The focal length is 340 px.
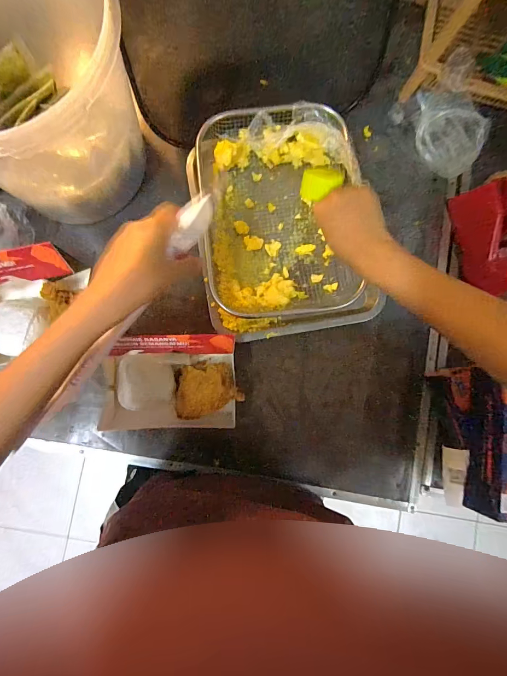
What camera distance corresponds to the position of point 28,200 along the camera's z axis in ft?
1.39

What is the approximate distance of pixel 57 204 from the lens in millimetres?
452

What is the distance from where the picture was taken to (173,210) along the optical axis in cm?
31.3

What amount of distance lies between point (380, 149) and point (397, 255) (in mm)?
314

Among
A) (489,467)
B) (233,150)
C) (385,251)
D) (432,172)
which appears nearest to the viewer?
(385,251)

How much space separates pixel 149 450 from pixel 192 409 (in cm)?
10.7

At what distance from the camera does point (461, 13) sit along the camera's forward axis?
0.42 metres

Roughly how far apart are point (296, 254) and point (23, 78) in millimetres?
446

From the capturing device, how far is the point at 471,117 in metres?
0.52

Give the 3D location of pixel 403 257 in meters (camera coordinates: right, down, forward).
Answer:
(0.149, -0.080, 0.353)

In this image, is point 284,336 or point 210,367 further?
point 284,336

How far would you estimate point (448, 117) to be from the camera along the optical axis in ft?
1.73

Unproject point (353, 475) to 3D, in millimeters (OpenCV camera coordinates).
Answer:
(144, 201, 508)

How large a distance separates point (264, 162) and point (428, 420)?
1.507 feet

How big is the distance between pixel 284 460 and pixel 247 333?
0.641 ft

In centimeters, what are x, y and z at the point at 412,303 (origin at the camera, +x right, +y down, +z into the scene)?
(15.4, -3.3, 34.5)

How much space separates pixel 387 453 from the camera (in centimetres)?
51.3

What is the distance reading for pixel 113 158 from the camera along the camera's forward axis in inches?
16.45

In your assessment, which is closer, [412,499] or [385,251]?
[385,251]

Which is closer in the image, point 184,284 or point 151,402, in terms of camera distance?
point 151,402

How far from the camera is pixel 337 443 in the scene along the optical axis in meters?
0.51

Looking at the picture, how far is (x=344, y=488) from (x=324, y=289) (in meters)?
0.29

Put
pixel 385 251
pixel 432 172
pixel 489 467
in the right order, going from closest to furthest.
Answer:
1. pixel 385 251
2. pixel 489 467
3. pixel 432 172
